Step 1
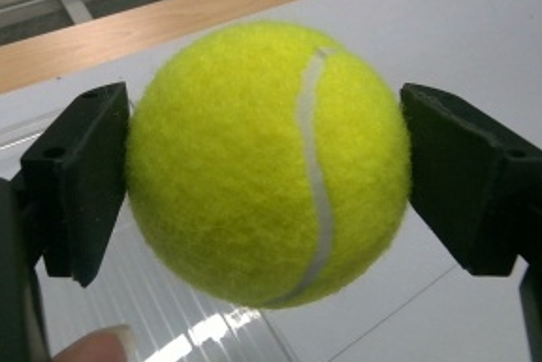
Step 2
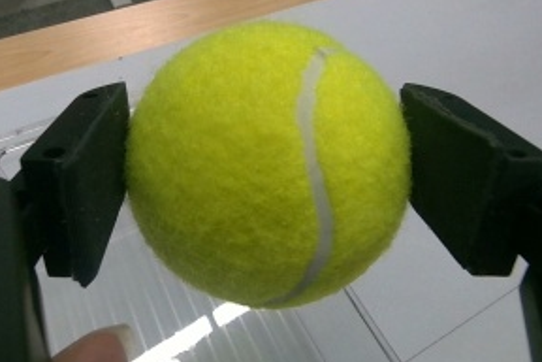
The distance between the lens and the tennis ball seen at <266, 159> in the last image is three inches.
